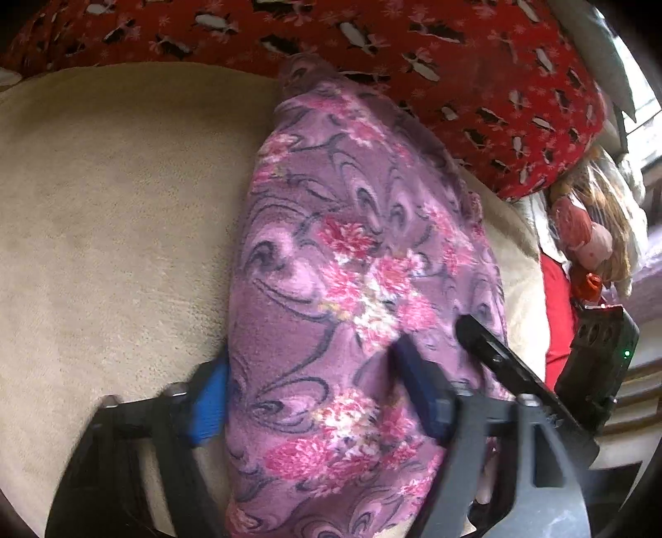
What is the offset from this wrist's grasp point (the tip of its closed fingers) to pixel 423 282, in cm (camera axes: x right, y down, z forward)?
(5.6, -2.9, 0.7)

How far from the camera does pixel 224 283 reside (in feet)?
0.43

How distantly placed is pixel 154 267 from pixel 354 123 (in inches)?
5.37

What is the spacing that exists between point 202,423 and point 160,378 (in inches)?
2.04

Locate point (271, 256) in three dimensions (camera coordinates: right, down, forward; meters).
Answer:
(-0.020, -0.006, 0.096)

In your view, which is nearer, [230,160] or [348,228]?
[348,228]

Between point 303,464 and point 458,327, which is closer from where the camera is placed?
point 303,464

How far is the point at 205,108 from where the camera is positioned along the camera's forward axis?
15.0cm

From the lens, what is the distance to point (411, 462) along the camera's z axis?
3.76 inches

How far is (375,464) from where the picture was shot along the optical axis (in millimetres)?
95

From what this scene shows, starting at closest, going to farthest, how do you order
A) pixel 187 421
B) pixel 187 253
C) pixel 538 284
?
1. pixel 187 421
2. pixel 187 253
3. pixel 538 284

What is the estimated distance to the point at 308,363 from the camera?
91mm

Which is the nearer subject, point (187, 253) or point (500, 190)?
point (187, 253)

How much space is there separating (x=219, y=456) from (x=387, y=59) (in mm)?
371

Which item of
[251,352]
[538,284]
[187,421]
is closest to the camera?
[187,421]

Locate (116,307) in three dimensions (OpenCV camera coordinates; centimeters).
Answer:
(-10.8, 1.8, 9.9)

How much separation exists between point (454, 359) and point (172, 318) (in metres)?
0.16

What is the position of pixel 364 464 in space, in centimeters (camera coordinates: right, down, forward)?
(1.8, 8.9, 9.4)

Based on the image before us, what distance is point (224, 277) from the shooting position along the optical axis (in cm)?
13.1

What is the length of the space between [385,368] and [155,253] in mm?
131

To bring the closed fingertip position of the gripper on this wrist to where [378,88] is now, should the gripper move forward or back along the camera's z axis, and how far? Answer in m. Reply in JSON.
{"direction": "forward", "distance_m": 0.112}

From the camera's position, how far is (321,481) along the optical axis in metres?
0.08

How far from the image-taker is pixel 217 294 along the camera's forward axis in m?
0.13

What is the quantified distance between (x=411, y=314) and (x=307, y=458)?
85 mm

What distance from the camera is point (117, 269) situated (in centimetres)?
10.3

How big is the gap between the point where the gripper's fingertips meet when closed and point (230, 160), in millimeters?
127

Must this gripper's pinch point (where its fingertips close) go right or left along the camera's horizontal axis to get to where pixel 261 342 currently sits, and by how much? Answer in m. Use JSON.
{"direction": "left", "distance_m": 0.023}
